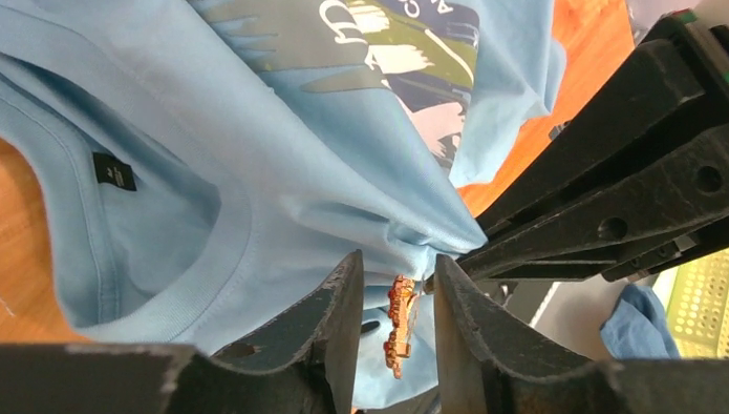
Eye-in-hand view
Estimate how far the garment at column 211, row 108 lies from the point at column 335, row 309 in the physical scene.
around 10.4 centimeters
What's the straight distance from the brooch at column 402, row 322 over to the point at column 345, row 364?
around 6.9 centimeters
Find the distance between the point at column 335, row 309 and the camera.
around 9.5 centimeters
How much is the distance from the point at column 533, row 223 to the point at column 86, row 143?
around 19.7 centimeters
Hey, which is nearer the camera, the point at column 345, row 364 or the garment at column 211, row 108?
the point at column 345, row 364
